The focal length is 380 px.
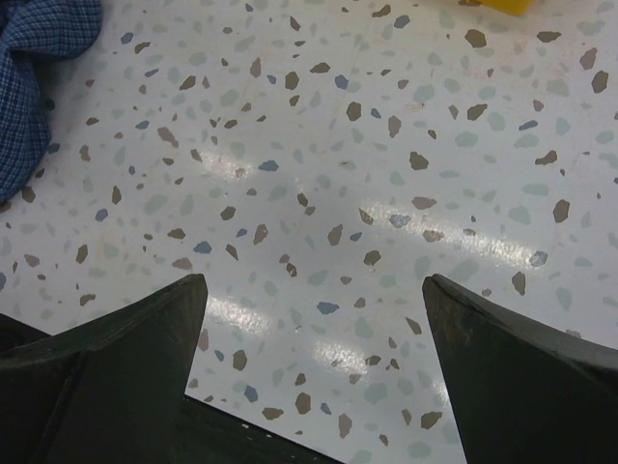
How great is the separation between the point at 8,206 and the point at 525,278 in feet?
1.750

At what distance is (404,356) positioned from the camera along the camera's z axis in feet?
1.088

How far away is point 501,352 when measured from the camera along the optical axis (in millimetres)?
87

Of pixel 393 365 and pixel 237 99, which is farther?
pixel 237 99

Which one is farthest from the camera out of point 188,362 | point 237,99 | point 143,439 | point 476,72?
point 237,99

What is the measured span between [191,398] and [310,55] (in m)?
0.352

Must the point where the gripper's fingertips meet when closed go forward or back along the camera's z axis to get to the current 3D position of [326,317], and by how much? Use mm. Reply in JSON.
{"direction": "forward", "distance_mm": 197}

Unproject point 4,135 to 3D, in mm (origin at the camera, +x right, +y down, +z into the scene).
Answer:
(-301, -98, 362)

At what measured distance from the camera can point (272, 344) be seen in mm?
352

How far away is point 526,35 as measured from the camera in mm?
342

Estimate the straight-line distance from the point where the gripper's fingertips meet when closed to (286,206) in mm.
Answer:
221

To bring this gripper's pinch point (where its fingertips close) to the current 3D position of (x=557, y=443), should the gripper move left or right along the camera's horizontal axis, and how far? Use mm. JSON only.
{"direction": "right", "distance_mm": 46}

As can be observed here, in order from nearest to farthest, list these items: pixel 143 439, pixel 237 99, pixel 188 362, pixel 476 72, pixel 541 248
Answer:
pixel 143 439
pixel 188 362
pixel 541 248
pixel 476 72
pixel 237 99

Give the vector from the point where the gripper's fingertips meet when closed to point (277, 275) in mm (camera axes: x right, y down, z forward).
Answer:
(-35, 17, 208)

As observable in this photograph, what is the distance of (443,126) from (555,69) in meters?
0.109

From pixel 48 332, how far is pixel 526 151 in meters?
0.500

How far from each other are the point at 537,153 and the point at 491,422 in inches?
12.05

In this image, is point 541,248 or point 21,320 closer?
point 541,248

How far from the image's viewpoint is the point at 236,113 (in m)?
0.381

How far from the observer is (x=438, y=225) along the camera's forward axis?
0.338 metres

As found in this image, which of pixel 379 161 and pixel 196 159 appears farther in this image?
pixel 196 159

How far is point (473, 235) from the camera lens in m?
0.332

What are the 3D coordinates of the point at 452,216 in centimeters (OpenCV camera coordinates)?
(12.1, -1.9, 33.7)

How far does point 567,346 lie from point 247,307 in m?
0.308

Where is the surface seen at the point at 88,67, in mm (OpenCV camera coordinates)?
(-254, -189, 417)

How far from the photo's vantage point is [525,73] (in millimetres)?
338

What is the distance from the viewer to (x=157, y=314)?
0.106 m
